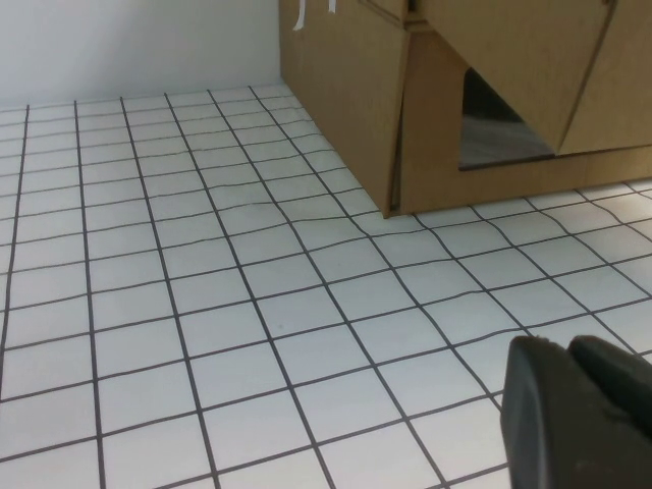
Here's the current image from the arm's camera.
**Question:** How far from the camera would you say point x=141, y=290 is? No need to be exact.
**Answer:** Point x=141, y=290 sits about 41 cm away.

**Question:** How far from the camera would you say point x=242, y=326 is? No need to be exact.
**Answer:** Point x=242, y=326 sits about 38 cm away.

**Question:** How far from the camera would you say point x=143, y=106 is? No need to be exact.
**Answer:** Point x=143, y=106 sits about 68 cm away.

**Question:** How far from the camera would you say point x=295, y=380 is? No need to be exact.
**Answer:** Point x=295, y=380 sits about 34 cm away.

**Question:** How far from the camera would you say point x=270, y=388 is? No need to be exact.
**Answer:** Point x=270, y=388 sits about 34 cm away.

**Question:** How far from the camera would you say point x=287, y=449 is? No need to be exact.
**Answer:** Point x=287, y=449 sits about 30 cm away.

